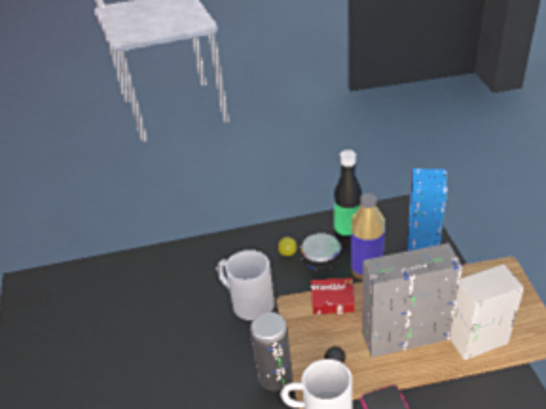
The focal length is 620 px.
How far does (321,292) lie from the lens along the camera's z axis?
48.76 inches

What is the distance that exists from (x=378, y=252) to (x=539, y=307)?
346mm

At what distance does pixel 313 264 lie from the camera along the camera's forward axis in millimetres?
1319

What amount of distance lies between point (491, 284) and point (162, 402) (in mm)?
615

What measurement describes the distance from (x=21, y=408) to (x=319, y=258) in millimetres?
607

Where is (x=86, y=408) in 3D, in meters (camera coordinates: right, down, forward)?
(-0.322, 0.356, 1.123)

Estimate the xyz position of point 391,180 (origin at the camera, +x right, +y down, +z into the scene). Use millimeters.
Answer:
(500, -101, 2610)

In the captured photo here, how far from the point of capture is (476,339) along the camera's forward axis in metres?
1.080

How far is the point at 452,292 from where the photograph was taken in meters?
1.062

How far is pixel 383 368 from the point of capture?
3.660ft

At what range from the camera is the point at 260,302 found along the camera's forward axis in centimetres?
121.4

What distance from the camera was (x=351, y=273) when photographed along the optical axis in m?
1.314

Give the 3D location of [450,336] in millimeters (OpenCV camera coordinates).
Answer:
(337, 251, 1146)

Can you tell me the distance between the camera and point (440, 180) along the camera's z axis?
4.077ft

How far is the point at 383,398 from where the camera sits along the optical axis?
105.7 centimetres
